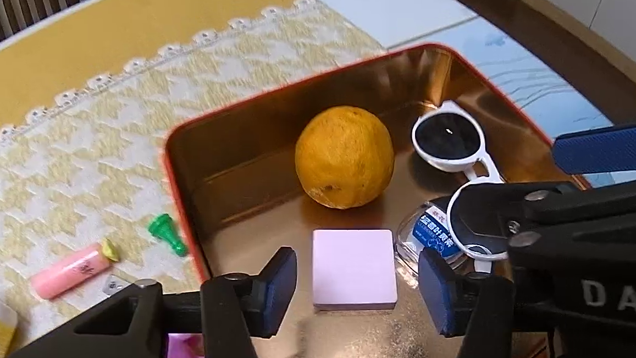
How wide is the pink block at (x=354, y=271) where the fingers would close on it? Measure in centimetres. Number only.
4.1
